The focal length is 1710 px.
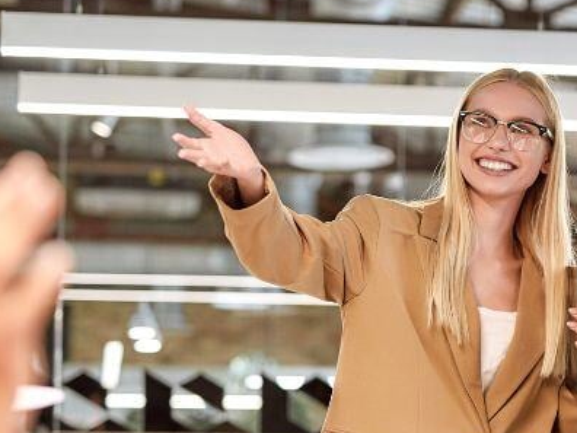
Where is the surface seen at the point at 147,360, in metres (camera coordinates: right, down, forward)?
(-0.65, 0.67, 8.07)

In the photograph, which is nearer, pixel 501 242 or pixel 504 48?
pixel 501 242

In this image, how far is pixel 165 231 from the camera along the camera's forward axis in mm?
8305

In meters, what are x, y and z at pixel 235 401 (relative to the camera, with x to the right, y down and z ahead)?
(-0.24, 0.86, 7.98)

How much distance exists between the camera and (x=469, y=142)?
8.12ft

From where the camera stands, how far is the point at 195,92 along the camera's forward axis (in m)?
6.43

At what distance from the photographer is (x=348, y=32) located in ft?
19.2

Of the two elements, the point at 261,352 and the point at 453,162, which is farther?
the point at 261,352

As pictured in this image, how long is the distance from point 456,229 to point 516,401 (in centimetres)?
26

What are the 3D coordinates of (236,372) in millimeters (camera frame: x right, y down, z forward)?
(-241, 735, 8131)

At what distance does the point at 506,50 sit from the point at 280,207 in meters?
3.73

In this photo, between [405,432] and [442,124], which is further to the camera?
[442,124]

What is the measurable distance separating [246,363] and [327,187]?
0.92 meters

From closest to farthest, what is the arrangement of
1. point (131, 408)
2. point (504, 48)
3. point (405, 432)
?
point (405, 432) → point (504, 48) → point (131, 408)

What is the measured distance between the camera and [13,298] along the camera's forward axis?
1.60 ft

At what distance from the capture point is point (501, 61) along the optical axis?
18.9 feet

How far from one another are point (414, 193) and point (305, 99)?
1.94 meters

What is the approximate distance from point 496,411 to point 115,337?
589 cm

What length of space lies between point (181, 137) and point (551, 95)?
741 millimetres

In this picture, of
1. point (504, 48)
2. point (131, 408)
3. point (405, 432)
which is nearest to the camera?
point (405, 432)

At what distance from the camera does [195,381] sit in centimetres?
765

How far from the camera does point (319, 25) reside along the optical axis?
238 inches

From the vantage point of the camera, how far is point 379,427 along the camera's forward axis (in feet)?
7.35
